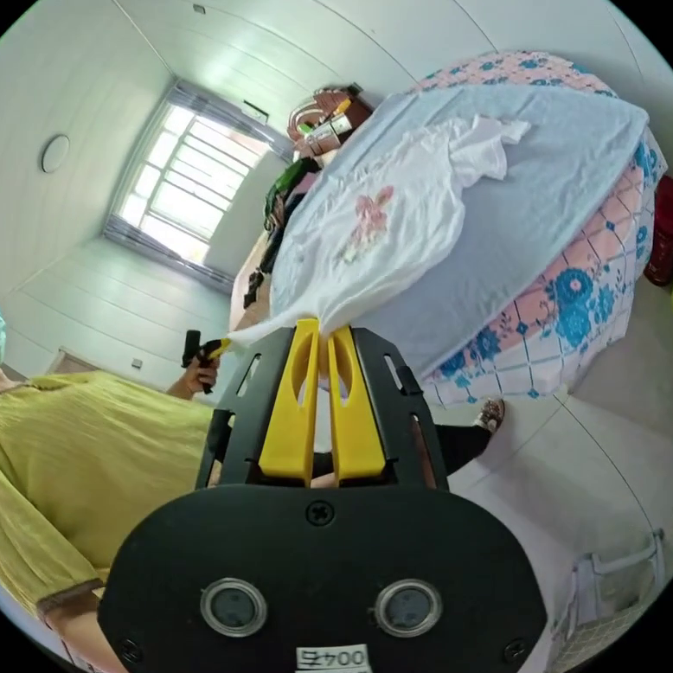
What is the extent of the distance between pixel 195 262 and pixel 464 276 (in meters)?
3.783

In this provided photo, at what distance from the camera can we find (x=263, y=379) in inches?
3.29

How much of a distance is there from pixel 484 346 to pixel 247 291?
2129mm

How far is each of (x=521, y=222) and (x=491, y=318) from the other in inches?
5.55

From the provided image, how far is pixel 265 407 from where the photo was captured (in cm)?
7.4

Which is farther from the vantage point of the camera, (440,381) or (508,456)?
(508,456)

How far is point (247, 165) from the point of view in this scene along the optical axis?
2.661m

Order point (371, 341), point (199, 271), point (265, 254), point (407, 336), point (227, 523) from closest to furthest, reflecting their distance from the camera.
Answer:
point (227, 523)
point (371, 341)
point (407, 336)
point (265, 254)
point (199, 271)

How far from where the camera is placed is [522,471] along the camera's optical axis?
0.647 m

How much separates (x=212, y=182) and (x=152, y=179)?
906mm

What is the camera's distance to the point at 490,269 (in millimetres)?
261

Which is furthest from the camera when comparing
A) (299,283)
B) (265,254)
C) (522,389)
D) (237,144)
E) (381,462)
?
(237,144)

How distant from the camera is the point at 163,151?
7.084 feet

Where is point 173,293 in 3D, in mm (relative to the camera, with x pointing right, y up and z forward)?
(-2134, 554, 2700)

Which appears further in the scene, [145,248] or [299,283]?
[145,248]

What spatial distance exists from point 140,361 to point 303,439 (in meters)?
2.508

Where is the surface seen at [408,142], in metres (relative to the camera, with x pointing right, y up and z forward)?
(0.196, 0.506, 0.497)

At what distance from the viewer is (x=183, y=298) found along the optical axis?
277.4 centimetres

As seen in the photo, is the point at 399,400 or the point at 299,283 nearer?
the point at 399,400

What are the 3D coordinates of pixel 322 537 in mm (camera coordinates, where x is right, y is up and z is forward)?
(-3, -42, 41)

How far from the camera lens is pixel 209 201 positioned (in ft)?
9.102

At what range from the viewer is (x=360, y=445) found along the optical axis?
66 mm

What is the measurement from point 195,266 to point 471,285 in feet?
12.279
